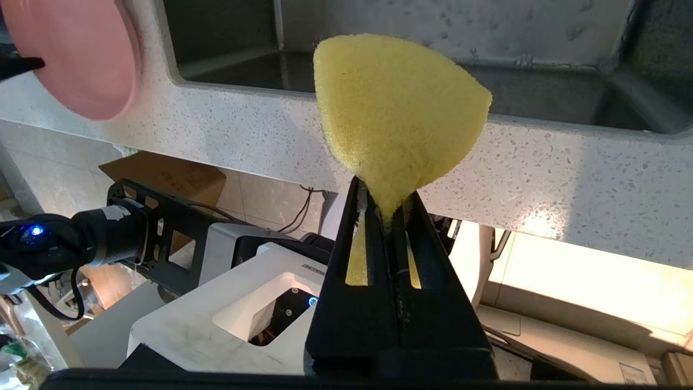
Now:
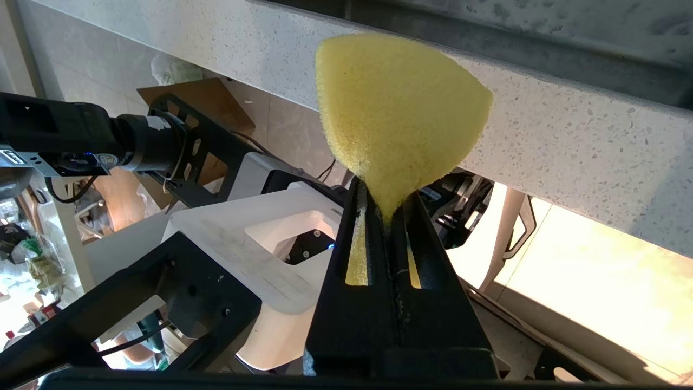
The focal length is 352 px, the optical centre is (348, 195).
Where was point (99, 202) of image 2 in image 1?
[83, 282]
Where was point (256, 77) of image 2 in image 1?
[202, 154]
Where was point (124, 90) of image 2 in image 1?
[89, 166]
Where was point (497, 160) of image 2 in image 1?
[442, 196]
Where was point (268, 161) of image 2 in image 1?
[233, 229]
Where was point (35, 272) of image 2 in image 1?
[22, 376]
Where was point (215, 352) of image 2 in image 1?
out of view
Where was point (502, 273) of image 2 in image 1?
[494, 273]
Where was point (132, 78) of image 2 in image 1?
[94, 153]
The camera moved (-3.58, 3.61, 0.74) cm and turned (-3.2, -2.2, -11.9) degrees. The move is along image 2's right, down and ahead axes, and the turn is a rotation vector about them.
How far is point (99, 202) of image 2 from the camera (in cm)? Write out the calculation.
In image 1: (83, 282)
Lens distortion: small
With the camera's turn undone = (83, 282) rotated by (3.2, 2.2, 11.9) degrees = (96, 207)
Shift in y = 207 - 202 = 5 px, too small to triangulate
Depth by eye ~ 278.6 cm
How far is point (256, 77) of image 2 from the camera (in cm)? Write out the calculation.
In image 1: (202, 154)
Lens distortion: small
With the camera's turn undone = (202, 154) rotated by (3.2, 2.2, 11.9) degrees = (230, 107)
Shift in y = 107 - 77 = 30 px
Pixels from centre = 107 - 195 = -88 px
Depth = (focal length * move down - pixels from centre * move ahead) / shift = (352 * 3.61 - (-88) * 0.74) / 30 = (1270.72 - (-65.12)) / 30 = 1335.84 / 30 = 44.5 cm
